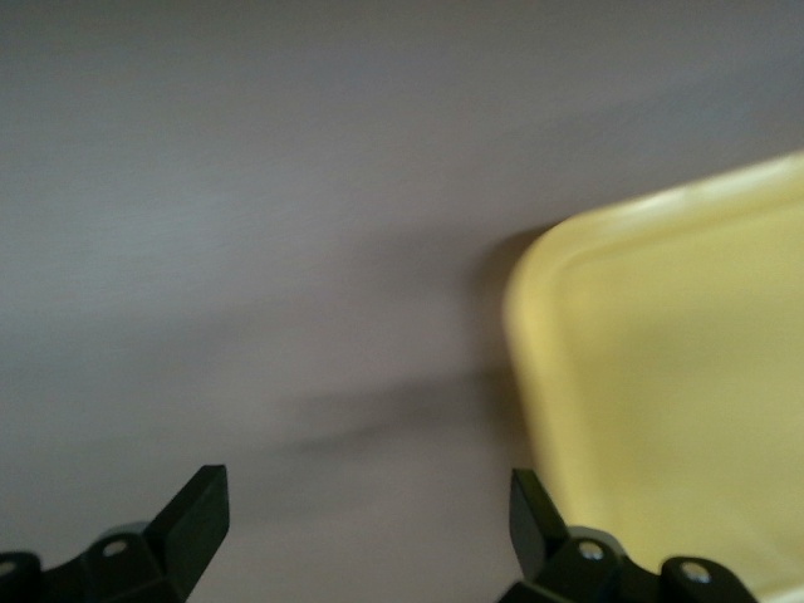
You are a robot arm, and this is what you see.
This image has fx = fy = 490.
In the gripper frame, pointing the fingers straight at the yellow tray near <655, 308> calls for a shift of 13.0 cm to the right and 4.9 cm up.
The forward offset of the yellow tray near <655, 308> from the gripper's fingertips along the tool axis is 7.1 cm.
